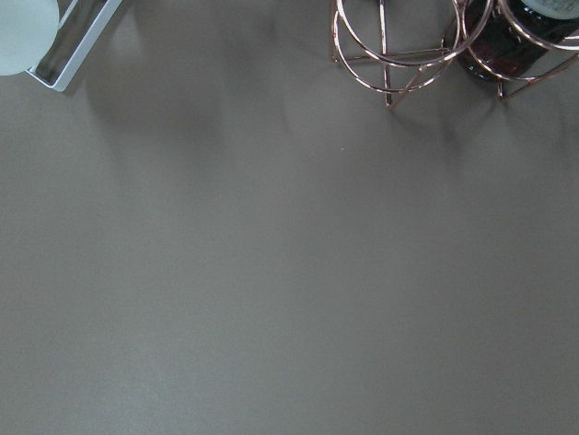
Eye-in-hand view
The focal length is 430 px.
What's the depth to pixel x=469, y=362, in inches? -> Roughly 14.1 in.
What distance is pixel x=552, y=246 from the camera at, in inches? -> Roughly 13.7 in.
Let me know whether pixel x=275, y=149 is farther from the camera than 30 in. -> No.
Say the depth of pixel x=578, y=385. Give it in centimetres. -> Roughly 35.1 cm.
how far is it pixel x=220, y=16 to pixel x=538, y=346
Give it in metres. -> Roughly 0.384 m.
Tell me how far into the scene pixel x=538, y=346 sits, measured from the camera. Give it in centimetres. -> Roughly 35.3 cm.
